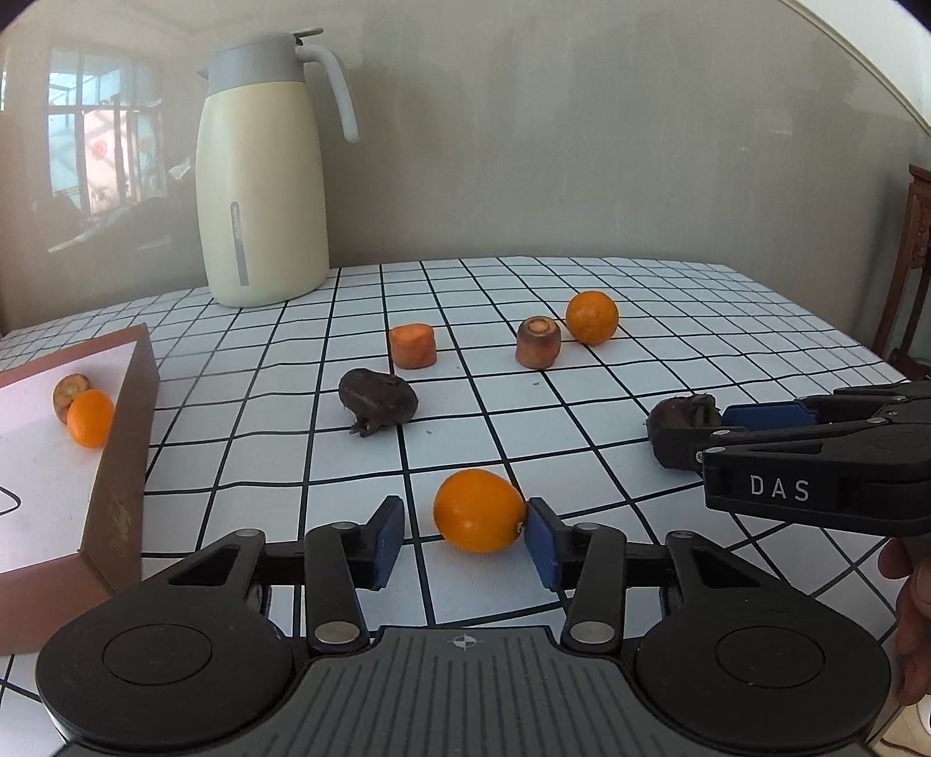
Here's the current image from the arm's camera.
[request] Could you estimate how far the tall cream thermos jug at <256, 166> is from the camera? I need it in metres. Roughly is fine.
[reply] Around 0.31 m.
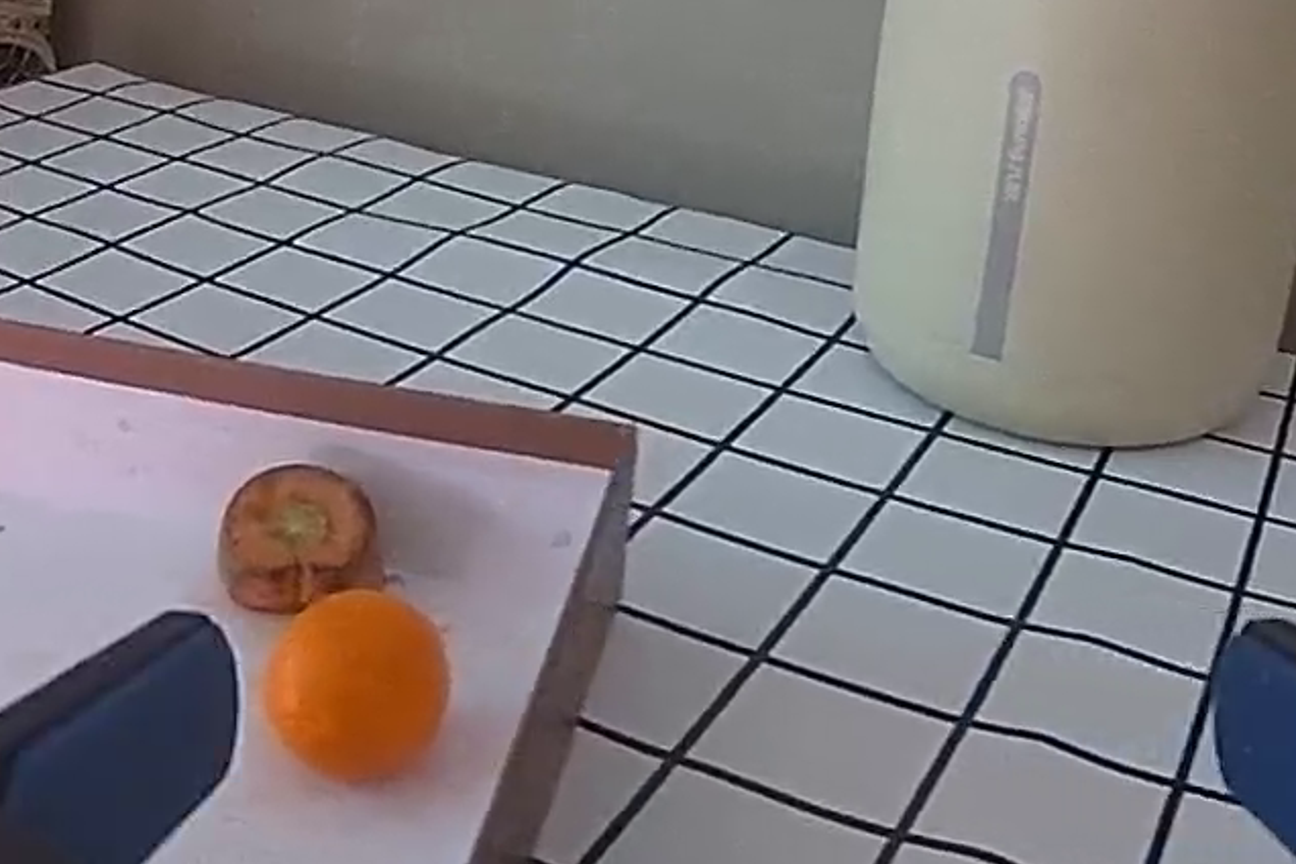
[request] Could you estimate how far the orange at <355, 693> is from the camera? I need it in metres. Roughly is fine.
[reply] Around 0.26 m.
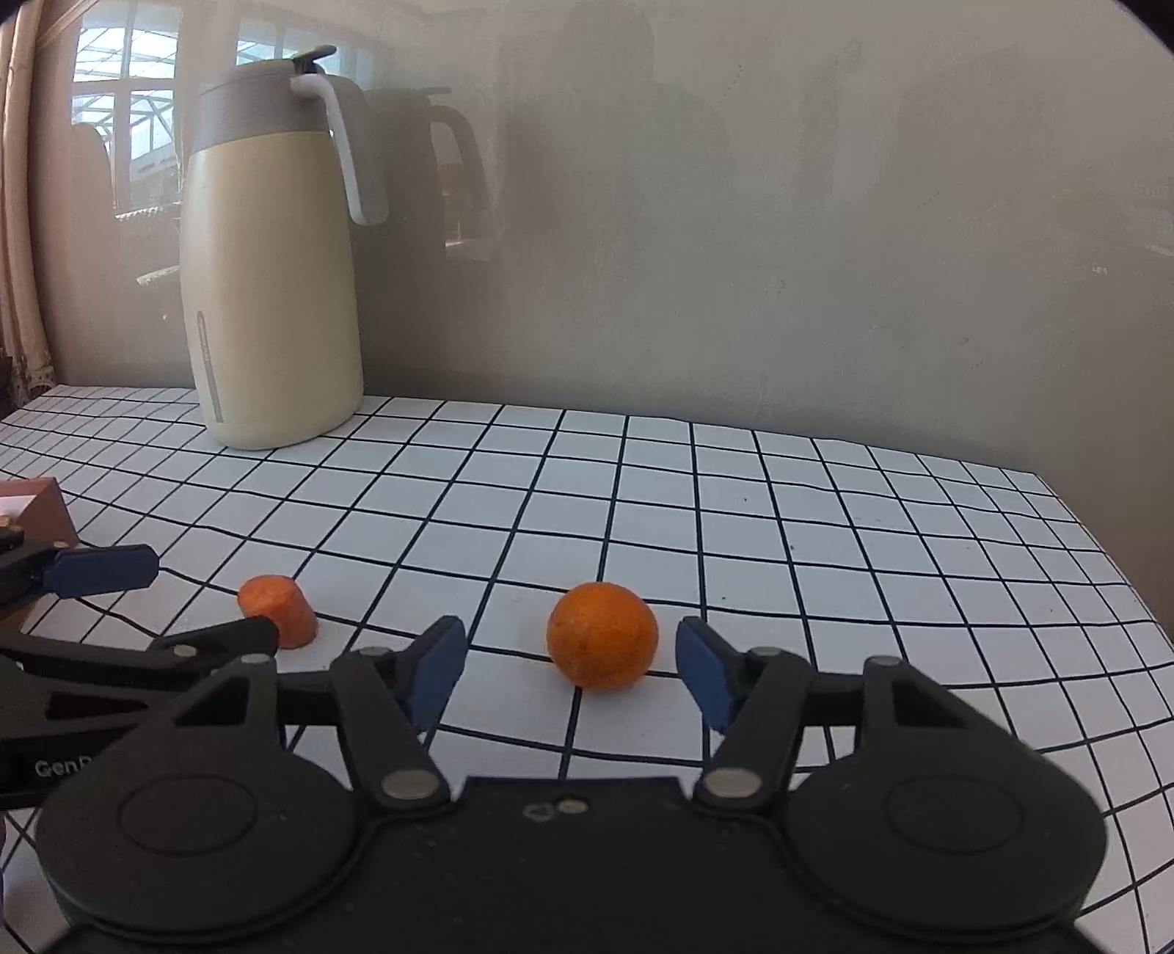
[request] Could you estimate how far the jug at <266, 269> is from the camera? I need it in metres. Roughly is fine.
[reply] Around 0.28 m.
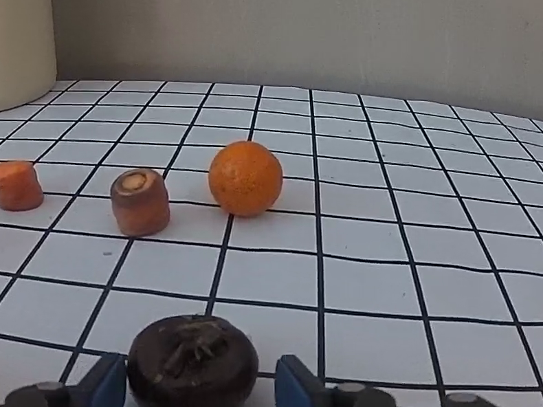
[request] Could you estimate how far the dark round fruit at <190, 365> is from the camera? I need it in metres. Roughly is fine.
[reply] Around 0.14 m.
